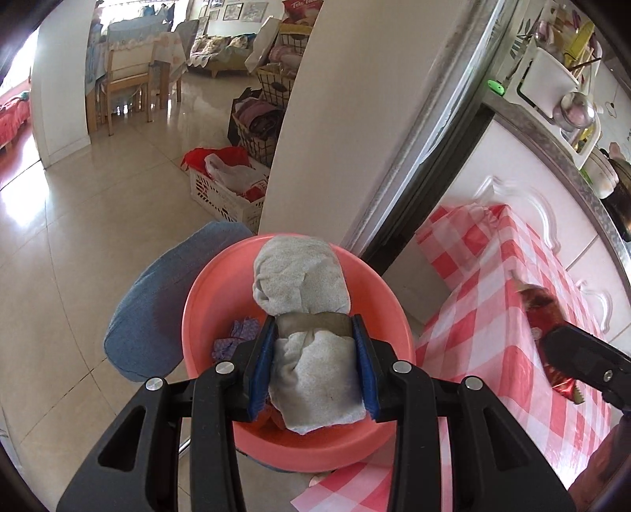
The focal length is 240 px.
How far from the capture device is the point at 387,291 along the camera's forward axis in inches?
9.67

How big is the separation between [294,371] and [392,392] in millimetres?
40

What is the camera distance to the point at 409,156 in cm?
24.3

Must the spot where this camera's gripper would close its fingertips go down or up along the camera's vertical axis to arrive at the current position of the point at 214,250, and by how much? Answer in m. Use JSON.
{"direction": "up", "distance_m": 0.046}

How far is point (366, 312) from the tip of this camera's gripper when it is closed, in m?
0.150

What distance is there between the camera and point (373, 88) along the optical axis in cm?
23.9

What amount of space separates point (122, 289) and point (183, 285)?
25.66 inches

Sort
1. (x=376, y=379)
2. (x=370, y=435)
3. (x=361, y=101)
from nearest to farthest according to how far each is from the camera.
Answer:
(x=376, y=379) → (x=370, y=435) → (x=361, y=101)

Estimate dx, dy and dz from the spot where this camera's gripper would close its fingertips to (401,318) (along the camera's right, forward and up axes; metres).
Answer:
(0.085, 0.100, -0.023)

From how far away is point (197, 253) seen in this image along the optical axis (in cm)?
24.0

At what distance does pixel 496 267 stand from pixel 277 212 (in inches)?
16.55

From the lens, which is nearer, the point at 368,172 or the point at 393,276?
the point at 368,172

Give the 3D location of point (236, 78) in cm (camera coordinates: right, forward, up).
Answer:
(-113.7, 256.4, 256.3)

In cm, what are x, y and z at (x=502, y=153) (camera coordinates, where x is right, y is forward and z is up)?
(40.9, 38.1, 23.6)

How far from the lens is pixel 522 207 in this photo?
40.3 centimetres

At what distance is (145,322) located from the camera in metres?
0.195

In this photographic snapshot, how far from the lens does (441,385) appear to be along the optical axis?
0.069 meters

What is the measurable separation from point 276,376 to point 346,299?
0.048 m

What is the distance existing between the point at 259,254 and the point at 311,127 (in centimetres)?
30.7

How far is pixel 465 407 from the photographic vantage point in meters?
0.052

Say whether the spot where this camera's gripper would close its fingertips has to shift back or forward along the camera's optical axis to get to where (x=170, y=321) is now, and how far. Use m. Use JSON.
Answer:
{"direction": "forward", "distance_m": 0.090}

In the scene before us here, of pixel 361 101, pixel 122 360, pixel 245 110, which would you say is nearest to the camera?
pixel 122 360

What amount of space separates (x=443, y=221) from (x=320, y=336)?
0.534 metres

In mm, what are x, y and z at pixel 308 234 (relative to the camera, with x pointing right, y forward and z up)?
(-15, 432, 46)

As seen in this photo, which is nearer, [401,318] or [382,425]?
[382,425]

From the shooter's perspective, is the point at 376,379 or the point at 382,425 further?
the point at 382,425

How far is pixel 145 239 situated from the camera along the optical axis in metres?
0.763
